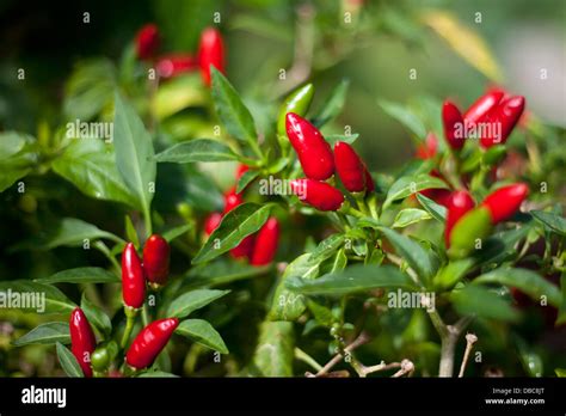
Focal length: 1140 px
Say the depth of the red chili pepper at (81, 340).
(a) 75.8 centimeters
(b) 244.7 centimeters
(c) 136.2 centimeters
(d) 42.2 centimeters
d
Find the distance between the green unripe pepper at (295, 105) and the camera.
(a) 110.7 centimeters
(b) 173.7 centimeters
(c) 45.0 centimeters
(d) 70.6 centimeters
c
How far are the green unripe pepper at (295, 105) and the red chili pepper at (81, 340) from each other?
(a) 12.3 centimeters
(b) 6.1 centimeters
a
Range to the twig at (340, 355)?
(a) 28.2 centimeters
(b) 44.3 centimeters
b
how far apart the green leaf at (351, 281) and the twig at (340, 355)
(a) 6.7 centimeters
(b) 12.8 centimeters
a
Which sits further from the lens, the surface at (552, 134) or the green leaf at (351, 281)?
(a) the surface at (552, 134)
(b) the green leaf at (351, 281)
a
